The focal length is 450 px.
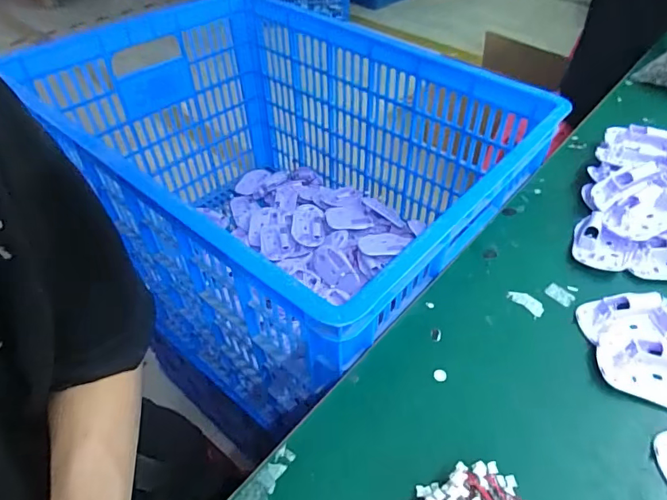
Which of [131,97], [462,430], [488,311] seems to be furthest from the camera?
[131,97]

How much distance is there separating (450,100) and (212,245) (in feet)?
1.456

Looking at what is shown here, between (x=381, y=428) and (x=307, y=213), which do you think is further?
(x=307, y=213)

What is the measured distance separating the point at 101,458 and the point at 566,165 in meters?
0.597

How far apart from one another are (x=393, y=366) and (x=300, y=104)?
26.68 inches

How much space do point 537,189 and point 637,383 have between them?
0.267 metres

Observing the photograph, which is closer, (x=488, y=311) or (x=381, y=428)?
(x=381, y=428)

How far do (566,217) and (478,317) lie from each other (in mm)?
191

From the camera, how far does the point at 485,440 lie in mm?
349

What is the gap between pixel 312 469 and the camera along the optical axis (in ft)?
1.123

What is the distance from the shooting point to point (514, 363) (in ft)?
1.292

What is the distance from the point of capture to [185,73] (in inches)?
33.58

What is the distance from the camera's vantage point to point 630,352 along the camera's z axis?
375 mm

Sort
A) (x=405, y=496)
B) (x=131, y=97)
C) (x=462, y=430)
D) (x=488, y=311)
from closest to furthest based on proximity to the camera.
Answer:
(x=405, y=496) → (x=462, y=430) → (x=488, y=311) → (x=131, y=97)

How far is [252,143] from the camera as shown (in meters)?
1.055

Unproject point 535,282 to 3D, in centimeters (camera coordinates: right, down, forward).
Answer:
(20.8, 3.3, 45.3)

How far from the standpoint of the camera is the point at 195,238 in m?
0.434

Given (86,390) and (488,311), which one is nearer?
(86,390)

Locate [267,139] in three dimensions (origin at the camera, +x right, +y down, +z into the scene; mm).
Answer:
(-150, -256, 1046)

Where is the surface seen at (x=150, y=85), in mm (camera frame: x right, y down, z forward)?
(-319, -291, 813)

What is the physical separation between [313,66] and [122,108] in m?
0.341

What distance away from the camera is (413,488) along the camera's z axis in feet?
1.071

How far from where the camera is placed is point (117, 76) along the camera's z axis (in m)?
0.769
